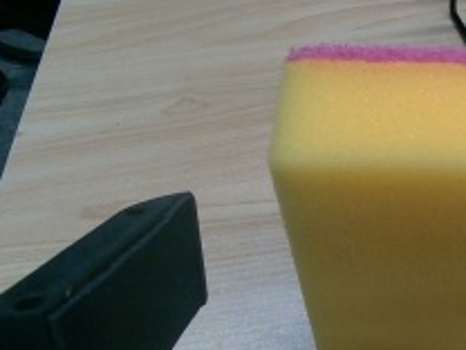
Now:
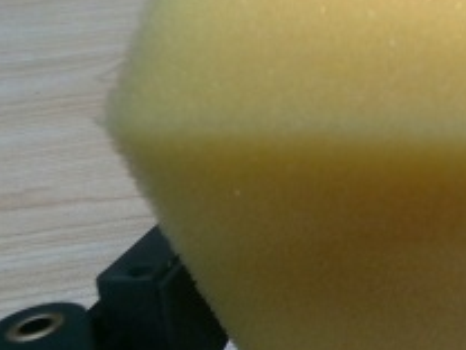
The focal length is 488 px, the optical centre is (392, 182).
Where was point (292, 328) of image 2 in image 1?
[341, 280]
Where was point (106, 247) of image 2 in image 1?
hidden
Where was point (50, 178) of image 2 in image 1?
[133, 192]
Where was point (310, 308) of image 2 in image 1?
[354, 264]
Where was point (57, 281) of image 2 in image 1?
hidden
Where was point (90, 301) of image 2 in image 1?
hidden
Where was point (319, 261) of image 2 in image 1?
[362, 232]
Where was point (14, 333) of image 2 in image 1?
on the gripper
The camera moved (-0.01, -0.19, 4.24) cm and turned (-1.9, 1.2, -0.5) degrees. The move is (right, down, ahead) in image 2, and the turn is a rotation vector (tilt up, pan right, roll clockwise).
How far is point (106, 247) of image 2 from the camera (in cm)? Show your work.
In image 1: hidden, so can't triangulate
Depth ~ 14.7 cm
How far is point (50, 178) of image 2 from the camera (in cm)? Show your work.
In image 1: (133, 192)
Lens distortion: small
Without the rotation = (133, 192) rotated by (1.9, -1.2, 0.5) degrees = (120, 174)
Parallax in x = 120 - 50 = 70 px
Pixels from centre = 120 - 392 = -272 px
Depth = (focal length * move right - pixels from centre * move ahead) / parallax = (488 * (-0.01) - (-272) * 4.24) / 70 = (-4.88 - (-1153.28)) / 70 = 1148.4 / 70 = 16.4 cm
